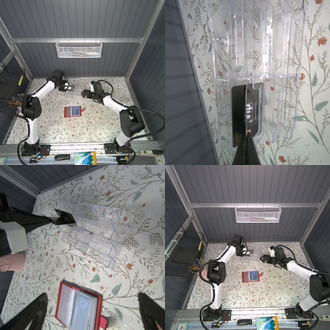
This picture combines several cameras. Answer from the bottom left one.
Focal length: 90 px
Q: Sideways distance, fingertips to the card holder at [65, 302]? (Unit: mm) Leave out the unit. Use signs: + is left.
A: +92
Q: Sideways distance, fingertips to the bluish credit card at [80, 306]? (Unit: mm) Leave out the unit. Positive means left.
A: +38
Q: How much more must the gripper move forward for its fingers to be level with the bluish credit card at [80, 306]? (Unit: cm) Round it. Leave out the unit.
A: 9
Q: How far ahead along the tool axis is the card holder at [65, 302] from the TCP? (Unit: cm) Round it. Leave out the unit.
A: 12
